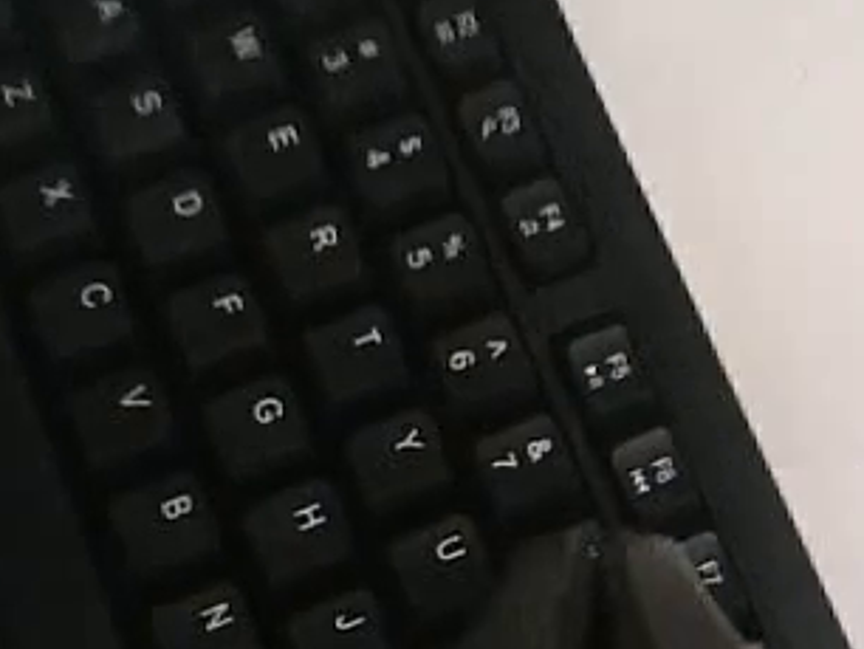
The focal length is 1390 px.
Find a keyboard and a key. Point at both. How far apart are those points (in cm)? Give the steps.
Keyboard: at (216, 277), depth ≈ 23.1 cm
Key: at (295, 531), depth ≈ 22.3 cm
Difference in the image plane ≈ 4.4 cm
Depth difference = 23.1 − 22.3 = 0.8 cm
Total distance = √(difference in the image plane² + depth difference²) = √(4.4² + 0.8²) = 4.5 cm
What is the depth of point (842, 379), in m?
0.26
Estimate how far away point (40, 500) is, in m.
0.22
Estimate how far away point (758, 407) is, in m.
0.26
